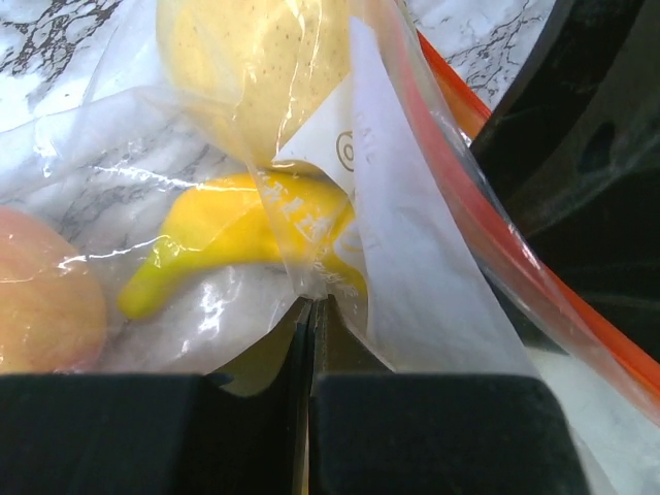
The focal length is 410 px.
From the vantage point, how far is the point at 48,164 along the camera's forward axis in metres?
0.163

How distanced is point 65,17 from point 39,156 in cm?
6.0

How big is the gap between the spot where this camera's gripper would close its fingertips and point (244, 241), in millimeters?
34

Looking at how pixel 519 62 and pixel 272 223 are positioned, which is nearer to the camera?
pixel 272 223

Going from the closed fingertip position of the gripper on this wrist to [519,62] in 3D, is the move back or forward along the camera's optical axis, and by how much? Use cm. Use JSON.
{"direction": "forward", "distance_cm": 2.7}

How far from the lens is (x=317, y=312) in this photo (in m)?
0.121

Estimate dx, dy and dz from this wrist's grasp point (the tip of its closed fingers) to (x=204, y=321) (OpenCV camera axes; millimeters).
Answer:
(-46, 10, 18)

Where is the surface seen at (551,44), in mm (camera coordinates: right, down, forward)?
(53, -51, 97)

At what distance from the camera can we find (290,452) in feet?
0.203

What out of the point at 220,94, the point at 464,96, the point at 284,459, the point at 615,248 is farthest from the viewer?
the point at 464,96

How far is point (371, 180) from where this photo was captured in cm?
9.6

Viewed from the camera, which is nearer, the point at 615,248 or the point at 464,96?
the point at 615,248

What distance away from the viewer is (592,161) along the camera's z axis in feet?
0.240

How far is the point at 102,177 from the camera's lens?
16.5 centimetres

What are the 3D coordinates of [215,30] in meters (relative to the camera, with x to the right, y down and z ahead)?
(-0.038, -0.071, 0.129)

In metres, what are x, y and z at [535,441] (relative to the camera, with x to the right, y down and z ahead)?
(0.015, 0.014, 0.030)

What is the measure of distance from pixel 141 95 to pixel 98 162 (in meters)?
0.033

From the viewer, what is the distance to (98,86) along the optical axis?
16.6 cm

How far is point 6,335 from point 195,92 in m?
0.103

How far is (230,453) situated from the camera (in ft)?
0.134

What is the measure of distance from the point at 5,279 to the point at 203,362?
0.243ft

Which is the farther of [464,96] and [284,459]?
[464,96]

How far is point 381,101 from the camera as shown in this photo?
3.89 inches

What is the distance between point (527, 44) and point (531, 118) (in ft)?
0.301

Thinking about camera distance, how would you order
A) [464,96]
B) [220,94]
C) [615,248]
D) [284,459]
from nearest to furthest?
[284,459]
[615,248]
[220,94]
[464,96]

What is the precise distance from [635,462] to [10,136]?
29.7cm

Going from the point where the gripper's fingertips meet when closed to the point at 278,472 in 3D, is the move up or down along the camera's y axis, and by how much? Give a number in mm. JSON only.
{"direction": "down", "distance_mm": 17}
